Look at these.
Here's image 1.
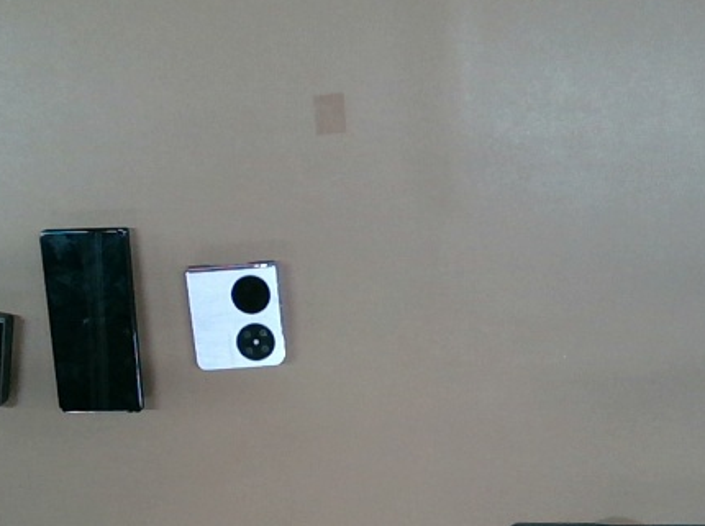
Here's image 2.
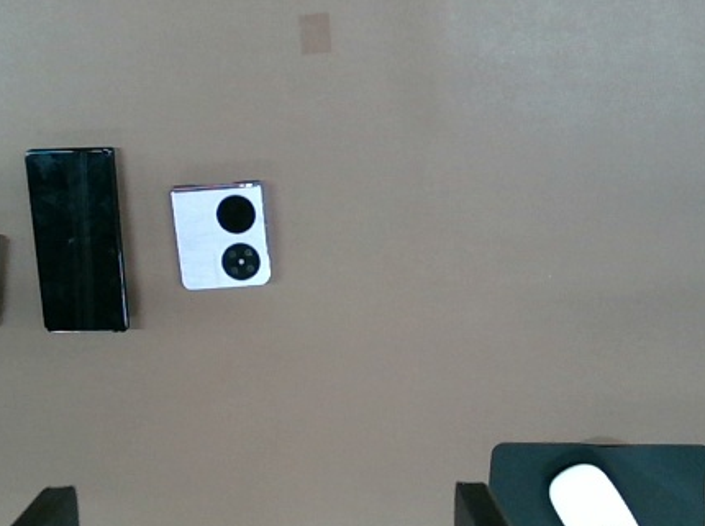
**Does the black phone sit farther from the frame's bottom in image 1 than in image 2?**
no

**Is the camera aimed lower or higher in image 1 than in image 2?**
higher

